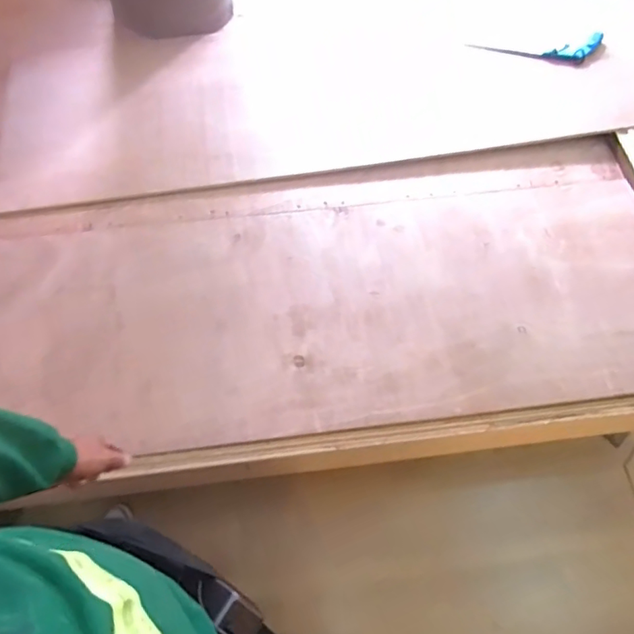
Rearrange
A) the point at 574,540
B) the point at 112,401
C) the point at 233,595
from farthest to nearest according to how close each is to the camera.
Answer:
the point at 574,540, the point at 112,401, the point at 233,595

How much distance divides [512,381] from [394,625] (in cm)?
67.6

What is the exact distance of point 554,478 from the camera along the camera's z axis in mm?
1360

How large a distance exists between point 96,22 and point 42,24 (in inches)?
6.65

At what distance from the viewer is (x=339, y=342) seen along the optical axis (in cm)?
111.0

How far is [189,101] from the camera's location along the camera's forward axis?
1.46 m

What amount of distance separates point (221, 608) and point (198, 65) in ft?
4.74

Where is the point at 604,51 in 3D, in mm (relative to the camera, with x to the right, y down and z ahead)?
(793, -732, 1415)

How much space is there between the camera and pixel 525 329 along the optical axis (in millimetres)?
1108

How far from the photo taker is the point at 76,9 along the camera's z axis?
65.49 inches

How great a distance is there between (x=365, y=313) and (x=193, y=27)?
1049 millimetres

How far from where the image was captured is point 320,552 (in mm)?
1294

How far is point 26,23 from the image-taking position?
1.57 m

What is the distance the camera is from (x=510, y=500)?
1347 millimetres

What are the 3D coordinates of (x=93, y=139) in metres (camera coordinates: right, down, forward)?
(-0.628, -0.497, 1.442)

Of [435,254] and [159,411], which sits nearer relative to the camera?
[159,411]

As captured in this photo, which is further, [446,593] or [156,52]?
[156,52]

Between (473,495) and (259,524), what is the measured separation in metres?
0.56

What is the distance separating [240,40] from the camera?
167.0 cm

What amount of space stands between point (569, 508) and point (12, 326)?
1.41 metres

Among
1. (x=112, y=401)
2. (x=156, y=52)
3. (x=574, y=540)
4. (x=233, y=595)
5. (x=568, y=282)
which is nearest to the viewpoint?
(x=233, y=595)

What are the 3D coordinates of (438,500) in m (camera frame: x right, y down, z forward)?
(0.320, 0.481, 1.348)

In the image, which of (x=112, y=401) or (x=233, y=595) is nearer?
(x=233, y=595)
